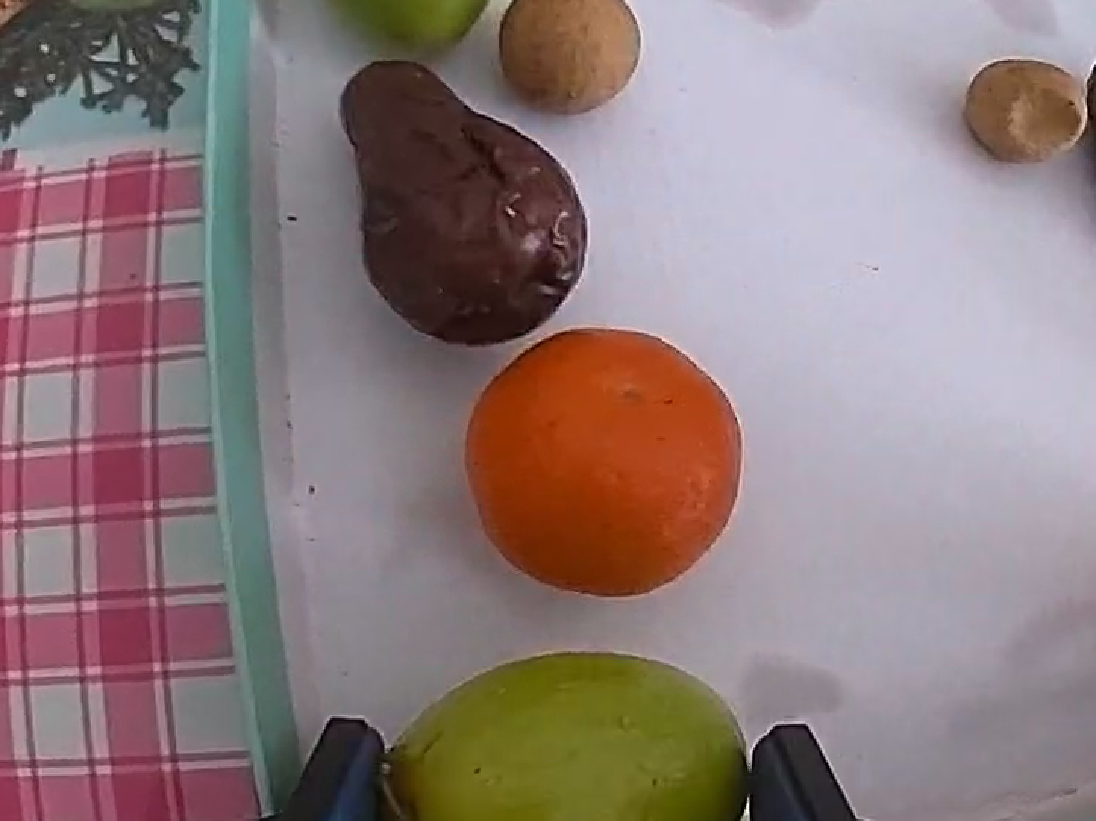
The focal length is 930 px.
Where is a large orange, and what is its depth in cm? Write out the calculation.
Position in the image: (604, 462)
Edges: (464, 463), (742, 463)
Span in the image = 742 − 464 = 278 px
Real span ≈ 3.8 cm
Distance = focal length × real span ÷ span in the image = 930 × 3.8 ÷ 278 = 12.7 cm
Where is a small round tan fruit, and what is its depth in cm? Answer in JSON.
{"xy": [569, 41], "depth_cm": 14.4}
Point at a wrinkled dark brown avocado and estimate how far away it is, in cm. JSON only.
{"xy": [460, 205], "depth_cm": 12.3}
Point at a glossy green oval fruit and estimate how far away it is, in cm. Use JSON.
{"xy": [566, 796], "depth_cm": 10.4}
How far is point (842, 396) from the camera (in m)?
0.161
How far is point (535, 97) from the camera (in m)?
0.152
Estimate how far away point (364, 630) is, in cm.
14.0
